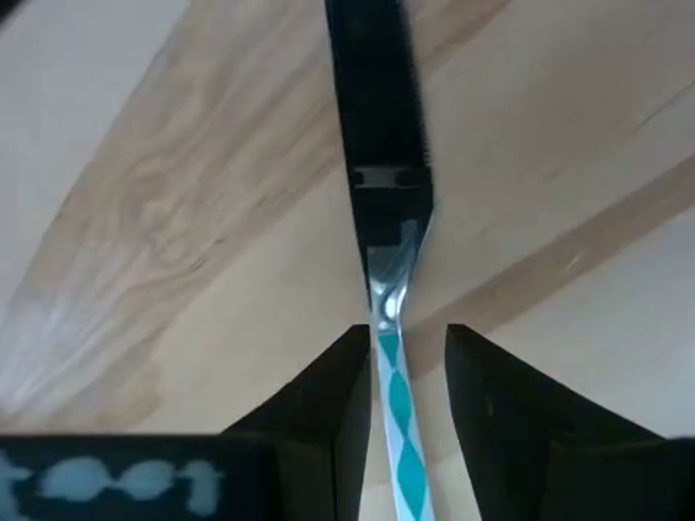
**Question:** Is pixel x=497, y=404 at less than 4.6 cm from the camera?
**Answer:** no

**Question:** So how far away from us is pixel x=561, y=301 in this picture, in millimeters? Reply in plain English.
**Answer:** Pixel x=561, y=301 has a depth from the camera of 107 mm.

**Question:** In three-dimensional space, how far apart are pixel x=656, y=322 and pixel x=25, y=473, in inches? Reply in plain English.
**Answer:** The distance separating pixel x=656, y=322 and pixel x=25, y=473 is roughly 4.5 in.

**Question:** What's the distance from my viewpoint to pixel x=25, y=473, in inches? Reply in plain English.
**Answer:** From the viewpoint of this photo, pixel x=25, y=473 is 1.4 in away.

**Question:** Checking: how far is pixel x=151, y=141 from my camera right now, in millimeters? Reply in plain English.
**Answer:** The distance from the camera to pixel x=151, y=141 is 124 mm.

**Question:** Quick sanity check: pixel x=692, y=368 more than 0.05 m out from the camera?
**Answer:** yes

